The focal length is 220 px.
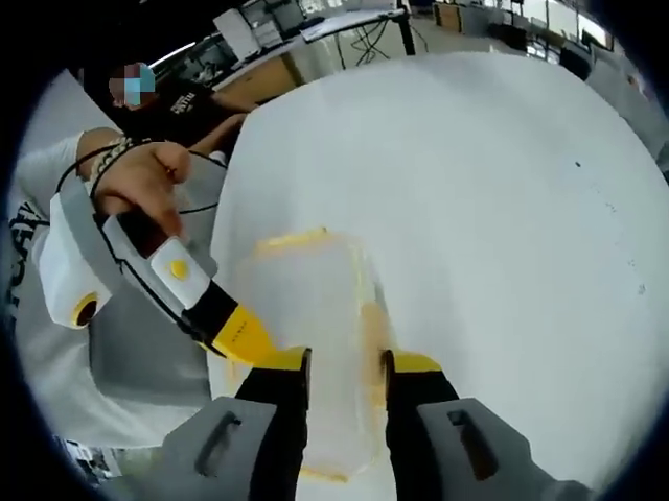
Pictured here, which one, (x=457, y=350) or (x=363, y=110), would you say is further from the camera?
(x=363, y=110)

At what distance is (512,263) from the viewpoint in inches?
6.63

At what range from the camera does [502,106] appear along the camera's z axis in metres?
0.246

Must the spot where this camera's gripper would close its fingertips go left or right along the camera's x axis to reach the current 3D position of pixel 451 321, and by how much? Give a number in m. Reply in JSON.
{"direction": "right", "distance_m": 0.083}

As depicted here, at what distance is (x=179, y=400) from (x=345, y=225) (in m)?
0.317

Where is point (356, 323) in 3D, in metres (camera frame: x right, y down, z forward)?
(0.013, 0.063, 0.198)

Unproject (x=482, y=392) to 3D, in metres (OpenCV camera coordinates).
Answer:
(0.120, 0.120, 0.135)

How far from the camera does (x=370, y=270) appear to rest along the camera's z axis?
0.214 meters

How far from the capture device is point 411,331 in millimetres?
180

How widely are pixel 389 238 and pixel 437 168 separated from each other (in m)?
0.111

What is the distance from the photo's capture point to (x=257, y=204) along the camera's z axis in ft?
1.020

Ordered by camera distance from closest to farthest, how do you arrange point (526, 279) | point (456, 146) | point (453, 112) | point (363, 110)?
point (526, 279) < point (456, 146) < point (453, 112) < point (363, 110)

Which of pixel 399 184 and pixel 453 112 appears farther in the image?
pixel 453 112

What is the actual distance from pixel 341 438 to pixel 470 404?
0.544 feet

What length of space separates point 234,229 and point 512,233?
1.195 feet

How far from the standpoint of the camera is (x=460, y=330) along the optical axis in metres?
0.165

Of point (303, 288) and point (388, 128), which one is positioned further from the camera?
point (388, 128)

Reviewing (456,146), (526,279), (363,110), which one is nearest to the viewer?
(526,279)

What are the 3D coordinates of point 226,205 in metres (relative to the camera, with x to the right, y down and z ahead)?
(-0.205, -0.087, 0.343)

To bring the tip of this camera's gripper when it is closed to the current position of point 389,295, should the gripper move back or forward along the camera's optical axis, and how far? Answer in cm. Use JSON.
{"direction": "forward", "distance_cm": 7.1}

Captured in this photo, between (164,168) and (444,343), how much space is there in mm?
250

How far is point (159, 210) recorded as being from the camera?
88 millimetres

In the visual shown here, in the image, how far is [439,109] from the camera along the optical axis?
0.279 m

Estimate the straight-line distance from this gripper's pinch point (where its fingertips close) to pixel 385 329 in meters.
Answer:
0.067

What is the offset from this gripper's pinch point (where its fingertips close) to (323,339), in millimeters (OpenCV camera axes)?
(-30, 27, 74)

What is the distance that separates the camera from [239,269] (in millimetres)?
272

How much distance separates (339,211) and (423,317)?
0.149 metres
